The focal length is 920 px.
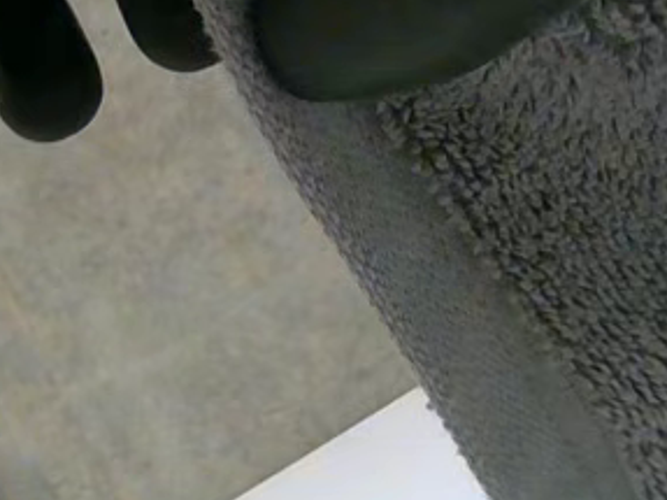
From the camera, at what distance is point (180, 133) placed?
0.656 m

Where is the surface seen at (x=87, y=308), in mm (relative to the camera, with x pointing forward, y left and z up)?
(664, 182, -43)

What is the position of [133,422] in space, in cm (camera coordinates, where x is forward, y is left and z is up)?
(68.2, 14.9, -12.8)

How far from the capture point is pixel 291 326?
69.2 cm

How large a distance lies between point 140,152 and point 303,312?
16.9 cm

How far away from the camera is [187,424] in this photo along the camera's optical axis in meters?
0.689

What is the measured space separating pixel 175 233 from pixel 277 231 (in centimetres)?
7.5

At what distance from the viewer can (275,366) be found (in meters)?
0.694

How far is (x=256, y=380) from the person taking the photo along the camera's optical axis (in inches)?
27.29

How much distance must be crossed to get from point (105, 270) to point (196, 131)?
123mm

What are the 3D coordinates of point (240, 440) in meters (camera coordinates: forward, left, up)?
(0.698, 0.071, -0.141)

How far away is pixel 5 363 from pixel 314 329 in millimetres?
230

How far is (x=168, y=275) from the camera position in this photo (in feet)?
2.199

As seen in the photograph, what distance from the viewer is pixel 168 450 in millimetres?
690

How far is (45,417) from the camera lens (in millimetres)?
670

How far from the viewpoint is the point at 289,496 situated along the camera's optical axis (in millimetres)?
656

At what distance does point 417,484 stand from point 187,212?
24.4 centimetres
